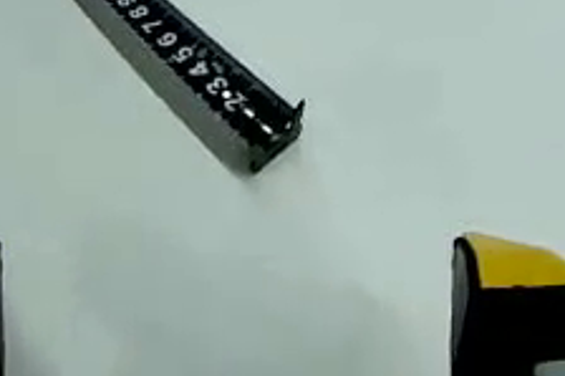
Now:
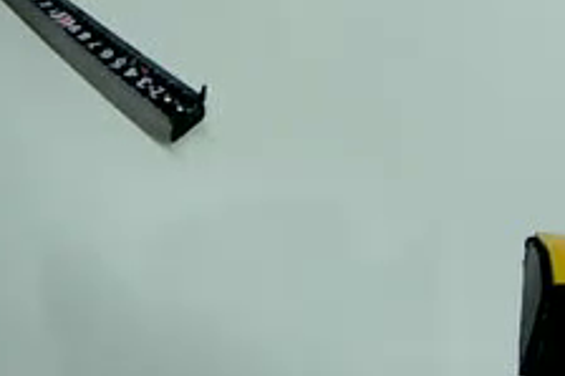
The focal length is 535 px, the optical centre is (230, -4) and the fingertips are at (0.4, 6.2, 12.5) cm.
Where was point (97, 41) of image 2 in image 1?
[155, 20]
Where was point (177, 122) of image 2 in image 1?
[259, 147]
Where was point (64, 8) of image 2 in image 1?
out of view
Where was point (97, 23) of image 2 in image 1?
out of view
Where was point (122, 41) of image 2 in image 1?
[188, 22]
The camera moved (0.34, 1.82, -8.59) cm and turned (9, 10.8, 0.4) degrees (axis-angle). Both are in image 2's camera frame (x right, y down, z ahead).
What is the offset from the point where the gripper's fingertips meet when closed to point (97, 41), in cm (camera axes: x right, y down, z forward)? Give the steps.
Same point in image 1: (155, 20)
Lens distortion: small
Corrected for the turn = (155, 20) rotated by (-9, -10.8, -0.4) degrees = (46, 110)
Disparity in y = 110 - 41 = 69 px
Pixels from centre = 110 - (-4) = 114 px
Depth = (focal length · move down - pixels from centre · move ahead) / disparity = (535 · 1.82 - 114 · (-8.59)) / 69 = (973.7 - (-979.26)) / 69 = 1952.96 / 69 = 28.3 cm
Right of the camera ≈ -7.2 cm
Down from the camera ≈ 2.5 cm
From the fingertips = (right, down, depth) - fingertips = (-7.2, 2.5, 28.3) - (0.4, 6.2, 12.5) = (-7.6, -3.7, 15.8) cm
Is that point where the fingertips would close? no
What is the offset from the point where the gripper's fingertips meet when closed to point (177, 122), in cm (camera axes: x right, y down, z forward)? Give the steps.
Same point in image 1: (259, 147)
Lens distortion: small
Corrected for the turn = (259, 147) rotated by (-9, -10.8, -0.4) degrees = (158, 245)
Disparity in y = 245 - 122 = 123 px
Pixels from centre = 245 - (-4) = 249 px
Depth = (focal length · move down - pixels from centre · move ahead) / disparity = (535 · 1.82 - 249 · (-8.59)) / 123 = (973.7 - (-2138.91)) / 123 = 3112.61 / 123 = 25.3 cm
Right of the camera ≈ -2.6 cm
Down from the camera ≈ 6.1 cm
From the fingertips = (right, down, depth) - fingertips = (-2.6, 6.1, 25.3) - (0.4, 6.2, 12.5) = (-3.0, -0.1, 12.8) cm
Is that point where the fingertips would close? no
